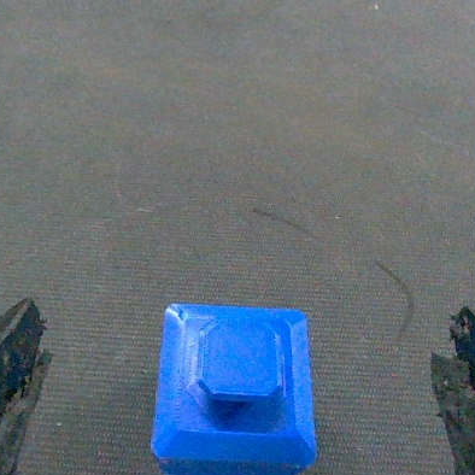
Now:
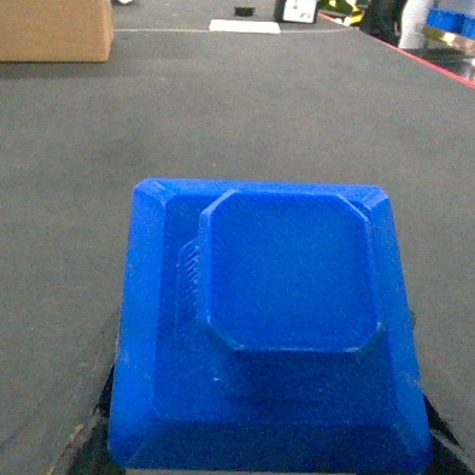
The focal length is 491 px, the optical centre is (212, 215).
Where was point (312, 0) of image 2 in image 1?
out of view
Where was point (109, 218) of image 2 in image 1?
[202, 86]
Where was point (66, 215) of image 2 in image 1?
[139, 70]
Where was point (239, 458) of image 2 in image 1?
on the gripper
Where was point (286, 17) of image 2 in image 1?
out of view
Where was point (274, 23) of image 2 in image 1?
out of view
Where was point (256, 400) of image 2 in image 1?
moved
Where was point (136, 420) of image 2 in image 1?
on the gripper
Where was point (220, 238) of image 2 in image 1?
moved
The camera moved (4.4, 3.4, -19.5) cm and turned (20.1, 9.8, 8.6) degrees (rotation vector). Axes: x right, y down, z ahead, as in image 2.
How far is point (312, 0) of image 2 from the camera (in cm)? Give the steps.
Same point in image 1: out of view, so can't triangulate
Estimated depth ≈ 158.1 cm
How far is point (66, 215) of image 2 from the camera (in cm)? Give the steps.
Same point in image 1: (139, 70)
Lens distortion: small
With the camera's turn undone = (139, 70) rotated by (-20.1, -9.8, -8.6) degrees = (46, 263)
Disparity in y = 263 - 215 = 48 px
Pixels from centre = 263 - 215 = 48 px
Depth = (focal length · move down - pixels from centre · move ahead) / disparity = (491 · 3.4 - 48 · (-19.5)) / 48 = (1669.4 - (-936)) / 48 = 2605.4 / 48 = 54.3 cm
